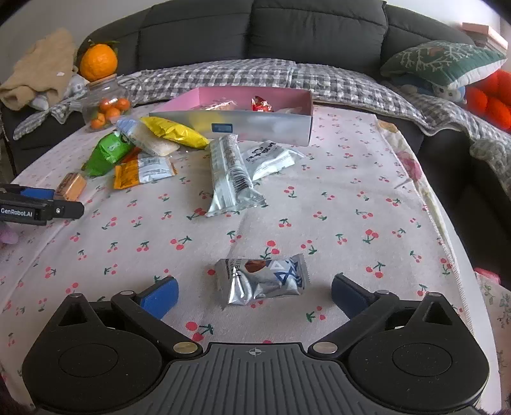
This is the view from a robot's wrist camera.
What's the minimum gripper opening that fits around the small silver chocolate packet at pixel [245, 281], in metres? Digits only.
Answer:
0.024
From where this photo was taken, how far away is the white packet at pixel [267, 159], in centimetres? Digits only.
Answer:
25.0
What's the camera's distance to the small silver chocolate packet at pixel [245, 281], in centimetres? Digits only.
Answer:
13.7
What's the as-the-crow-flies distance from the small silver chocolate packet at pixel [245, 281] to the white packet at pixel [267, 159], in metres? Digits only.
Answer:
0.153
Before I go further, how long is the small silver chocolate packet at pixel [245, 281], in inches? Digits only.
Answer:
2.4
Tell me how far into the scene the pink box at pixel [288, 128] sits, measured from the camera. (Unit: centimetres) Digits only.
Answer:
30.4
